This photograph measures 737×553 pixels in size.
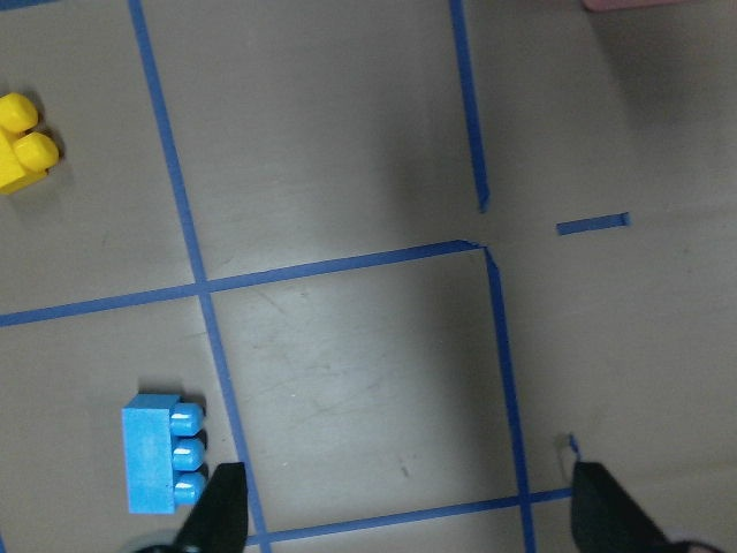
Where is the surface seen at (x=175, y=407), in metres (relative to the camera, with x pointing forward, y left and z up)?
(0.442, 0.162, -0.106)

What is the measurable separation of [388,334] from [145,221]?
0.22 m

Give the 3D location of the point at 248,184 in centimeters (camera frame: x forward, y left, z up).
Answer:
(42.8, 9.9, 7.5)

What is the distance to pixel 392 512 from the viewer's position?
0.48m

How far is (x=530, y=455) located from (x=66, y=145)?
467mm

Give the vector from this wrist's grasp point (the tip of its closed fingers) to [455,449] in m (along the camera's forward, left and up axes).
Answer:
(0.313, -0.062, -0.094)

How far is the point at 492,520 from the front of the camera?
48.7 centimetres

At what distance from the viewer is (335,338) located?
0.45 meters

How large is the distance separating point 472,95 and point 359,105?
8.8cm

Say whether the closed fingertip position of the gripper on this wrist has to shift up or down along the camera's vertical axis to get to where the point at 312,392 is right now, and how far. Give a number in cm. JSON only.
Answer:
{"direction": "down", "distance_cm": 4.1}

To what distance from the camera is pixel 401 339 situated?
454 millimetres

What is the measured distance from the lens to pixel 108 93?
0.41 m

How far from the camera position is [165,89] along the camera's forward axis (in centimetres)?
41.3

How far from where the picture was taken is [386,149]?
42.4 centimetres

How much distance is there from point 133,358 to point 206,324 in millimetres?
71

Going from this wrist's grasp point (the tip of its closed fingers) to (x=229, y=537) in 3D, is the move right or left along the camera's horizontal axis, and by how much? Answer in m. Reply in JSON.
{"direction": "left", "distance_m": 0.046}

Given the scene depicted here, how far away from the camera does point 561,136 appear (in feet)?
1.39

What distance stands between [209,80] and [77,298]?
0.21 metres

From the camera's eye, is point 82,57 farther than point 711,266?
No

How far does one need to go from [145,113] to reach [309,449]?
0.31 m

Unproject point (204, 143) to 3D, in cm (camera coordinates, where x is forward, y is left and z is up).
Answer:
(42.1, 13.2, 10.7)

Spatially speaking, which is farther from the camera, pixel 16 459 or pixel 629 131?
pixel 16 459

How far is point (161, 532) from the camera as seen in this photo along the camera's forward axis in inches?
19.14

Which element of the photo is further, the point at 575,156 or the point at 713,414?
the point at 713,414

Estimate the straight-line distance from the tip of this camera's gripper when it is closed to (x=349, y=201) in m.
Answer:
0.30
